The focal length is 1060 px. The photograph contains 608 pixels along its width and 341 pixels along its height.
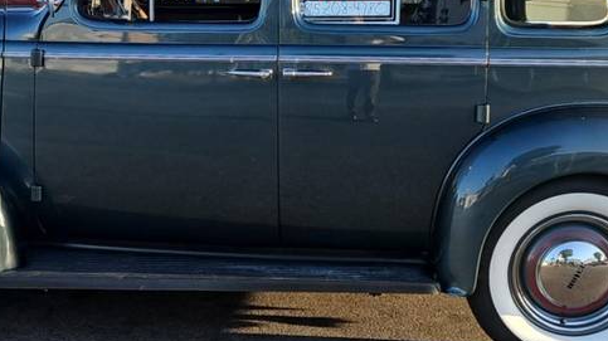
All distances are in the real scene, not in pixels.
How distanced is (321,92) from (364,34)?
299mm

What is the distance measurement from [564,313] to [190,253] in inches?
62.3

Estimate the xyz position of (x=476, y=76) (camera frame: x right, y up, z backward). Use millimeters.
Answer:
(699, 386, -4410)

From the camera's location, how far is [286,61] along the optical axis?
4417 millimetres

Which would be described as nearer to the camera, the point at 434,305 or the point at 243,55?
the point at 243,55

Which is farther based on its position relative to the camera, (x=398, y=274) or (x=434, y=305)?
(x=434, y=305)

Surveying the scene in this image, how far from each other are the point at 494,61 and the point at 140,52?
1469 millimetres

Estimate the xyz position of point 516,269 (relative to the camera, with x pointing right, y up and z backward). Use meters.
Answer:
(0.86, -0.40, -4.40)

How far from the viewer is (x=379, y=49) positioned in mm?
4429

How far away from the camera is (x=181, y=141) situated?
4511mm

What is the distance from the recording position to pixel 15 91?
4.52 meters

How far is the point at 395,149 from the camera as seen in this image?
176 inches

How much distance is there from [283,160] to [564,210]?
1.15 metres

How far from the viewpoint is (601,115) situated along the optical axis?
4.33m

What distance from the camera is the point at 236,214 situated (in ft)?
15.1

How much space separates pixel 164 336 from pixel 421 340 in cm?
112

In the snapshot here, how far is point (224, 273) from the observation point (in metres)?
4.37

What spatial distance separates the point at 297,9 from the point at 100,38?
0.85 metres

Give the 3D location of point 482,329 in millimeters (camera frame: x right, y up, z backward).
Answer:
(758, -678, -4617)

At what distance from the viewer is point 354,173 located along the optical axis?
4504mm
